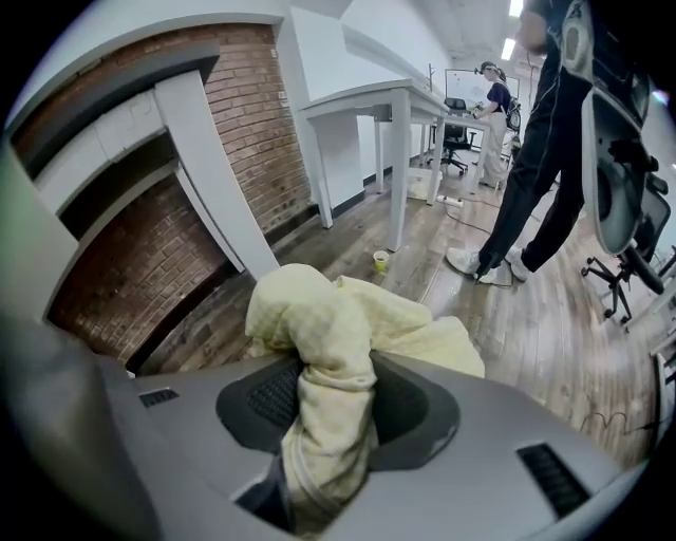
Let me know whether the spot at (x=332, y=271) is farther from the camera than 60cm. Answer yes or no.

yes

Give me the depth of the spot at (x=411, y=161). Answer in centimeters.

~201.5cm

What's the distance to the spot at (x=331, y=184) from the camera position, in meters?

~0.966m

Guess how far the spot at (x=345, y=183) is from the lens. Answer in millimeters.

~1052mm

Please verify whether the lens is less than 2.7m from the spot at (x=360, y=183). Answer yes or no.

yes

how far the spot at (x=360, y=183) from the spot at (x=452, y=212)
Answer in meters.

~0.736m

